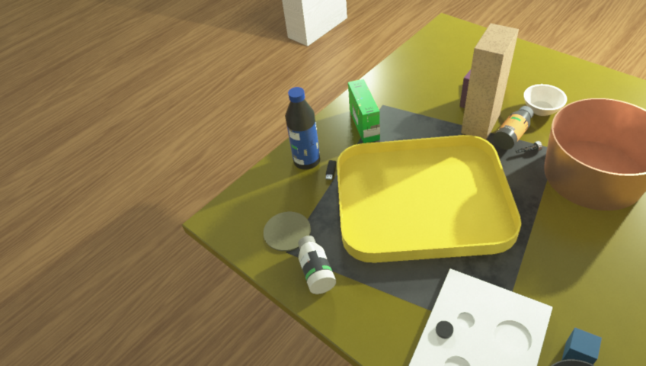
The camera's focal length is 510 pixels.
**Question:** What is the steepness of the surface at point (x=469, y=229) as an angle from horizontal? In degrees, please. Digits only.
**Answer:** 0

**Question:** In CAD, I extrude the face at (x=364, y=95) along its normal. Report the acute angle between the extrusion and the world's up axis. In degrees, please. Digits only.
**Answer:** 0

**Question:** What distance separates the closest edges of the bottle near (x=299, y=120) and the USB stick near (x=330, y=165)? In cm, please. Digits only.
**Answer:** 2

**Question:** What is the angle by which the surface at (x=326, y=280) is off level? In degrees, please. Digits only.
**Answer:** 88

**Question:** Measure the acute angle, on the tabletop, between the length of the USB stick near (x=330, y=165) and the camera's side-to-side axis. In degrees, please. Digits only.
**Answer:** 80

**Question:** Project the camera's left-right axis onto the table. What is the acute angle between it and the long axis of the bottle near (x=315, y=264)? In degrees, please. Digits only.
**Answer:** 72

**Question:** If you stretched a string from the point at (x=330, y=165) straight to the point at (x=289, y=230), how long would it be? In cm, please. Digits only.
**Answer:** 17

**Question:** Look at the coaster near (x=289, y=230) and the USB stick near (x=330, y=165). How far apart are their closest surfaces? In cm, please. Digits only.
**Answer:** 10

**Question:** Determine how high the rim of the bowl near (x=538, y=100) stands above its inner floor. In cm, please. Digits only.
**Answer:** 3

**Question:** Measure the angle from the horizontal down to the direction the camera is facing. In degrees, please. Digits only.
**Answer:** 48

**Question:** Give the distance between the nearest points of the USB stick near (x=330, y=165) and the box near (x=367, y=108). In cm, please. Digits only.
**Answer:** 8

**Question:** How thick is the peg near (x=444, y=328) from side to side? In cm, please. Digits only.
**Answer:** 3

